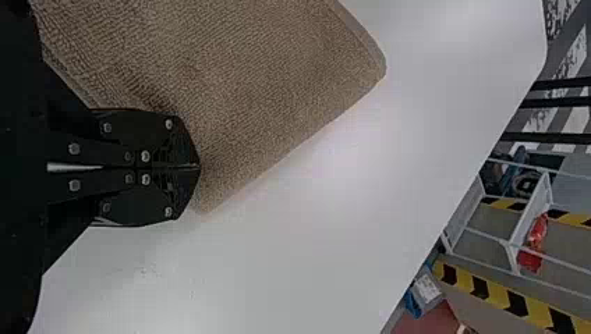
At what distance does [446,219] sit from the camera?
0.444 meters

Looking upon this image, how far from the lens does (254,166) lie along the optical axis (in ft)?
0.752

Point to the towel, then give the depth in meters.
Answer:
[278,77], 0.228 meters

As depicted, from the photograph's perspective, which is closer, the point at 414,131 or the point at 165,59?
the point at 165,59

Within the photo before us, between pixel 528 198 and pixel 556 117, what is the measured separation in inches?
61.83

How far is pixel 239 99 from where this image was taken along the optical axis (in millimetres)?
216

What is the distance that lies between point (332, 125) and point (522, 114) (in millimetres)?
2900

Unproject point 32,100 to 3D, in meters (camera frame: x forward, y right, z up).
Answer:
(0.095, -0.084, 0.021)

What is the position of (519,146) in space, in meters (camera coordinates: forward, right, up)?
(2.342, 1.712, 0.148)

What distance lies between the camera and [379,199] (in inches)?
13.76

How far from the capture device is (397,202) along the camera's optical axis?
1.216ft

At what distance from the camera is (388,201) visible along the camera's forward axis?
0.358 m

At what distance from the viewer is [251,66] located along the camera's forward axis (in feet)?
0.712

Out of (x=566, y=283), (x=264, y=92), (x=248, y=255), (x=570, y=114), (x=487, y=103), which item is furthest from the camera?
(x=570, y=114)

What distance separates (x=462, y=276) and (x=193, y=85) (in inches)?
84.73

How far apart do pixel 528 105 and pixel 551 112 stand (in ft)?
4.319

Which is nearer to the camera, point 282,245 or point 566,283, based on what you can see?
point 282,245

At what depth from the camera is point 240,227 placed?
0.249 metres
